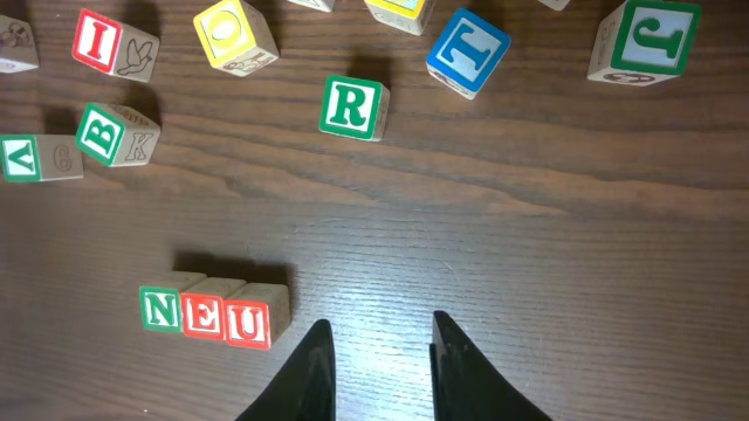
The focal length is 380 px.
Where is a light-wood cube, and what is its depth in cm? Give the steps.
Pixel: (115, 48)
Edges: (105, 73), (123, 24)
Size in the image = sqrt((123 - 105)^2 + (73 - 24)^2) = 52 px
True size ≈ 3.1 cm
Depth = focal length * true size / size in the image = 380 * 3.1 / 52 = 22.7 cm
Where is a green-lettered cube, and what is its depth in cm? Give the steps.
Pixel: (357, 97)
Edges: (350, 136), (359, 80)
Size in the image = sqrt((359 - 350)^2 + (136 - 80)^2) = 57 px
True size ≈ 2.9 cm
Depth = focal length * true size / size in the image = 380 * 2.9 / 57 = 19.3 cm
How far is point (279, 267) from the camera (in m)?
0.25
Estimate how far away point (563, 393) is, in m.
0.23
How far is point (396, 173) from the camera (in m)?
0.23
